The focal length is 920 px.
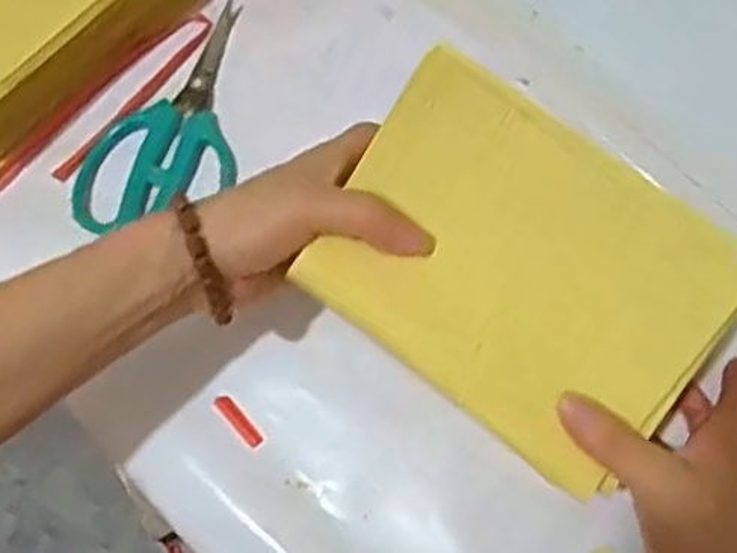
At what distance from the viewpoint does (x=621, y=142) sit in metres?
0.53

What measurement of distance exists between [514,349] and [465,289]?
0.112ft

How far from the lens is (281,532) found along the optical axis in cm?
46.6

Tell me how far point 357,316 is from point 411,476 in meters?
0.11

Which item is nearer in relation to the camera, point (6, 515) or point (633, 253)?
point (633, 253)

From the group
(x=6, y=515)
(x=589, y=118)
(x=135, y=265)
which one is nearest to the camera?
(x=135, y=265)

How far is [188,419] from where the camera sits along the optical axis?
18.92 inches

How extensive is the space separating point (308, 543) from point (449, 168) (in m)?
0.20

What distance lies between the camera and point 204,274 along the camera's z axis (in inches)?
15.34

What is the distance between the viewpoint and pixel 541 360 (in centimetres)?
40.1

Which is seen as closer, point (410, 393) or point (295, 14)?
point (410, 393)

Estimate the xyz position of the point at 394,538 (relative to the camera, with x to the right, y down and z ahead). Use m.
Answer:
(0.013, 0.132, 0.465)

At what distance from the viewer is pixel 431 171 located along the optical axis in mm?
392

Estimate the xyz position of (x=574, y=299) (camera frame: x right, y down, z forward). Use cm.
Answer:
(8.9, 1.0, 39.5)

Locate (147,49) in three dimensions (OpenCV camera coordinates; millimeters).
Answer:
(-129, -133, 548)

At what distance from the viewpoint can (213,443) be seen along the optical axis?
477 millimetres

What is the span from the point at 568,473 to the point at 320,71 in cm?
27.4

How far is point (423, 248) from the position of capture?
1.295 ft

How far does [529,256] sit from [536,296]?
0.72 inches

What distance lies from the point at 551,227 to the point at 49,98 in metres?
0.30

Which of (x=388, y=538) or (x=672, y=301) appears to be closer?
(x=672, y=301)

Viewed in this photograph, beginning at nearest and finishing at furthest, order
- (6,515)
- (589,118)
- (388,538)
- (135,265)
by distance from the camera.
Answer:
(135,265)
(388,538)
(589,118)
(6,515)

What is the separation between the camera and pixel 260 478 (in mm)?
473
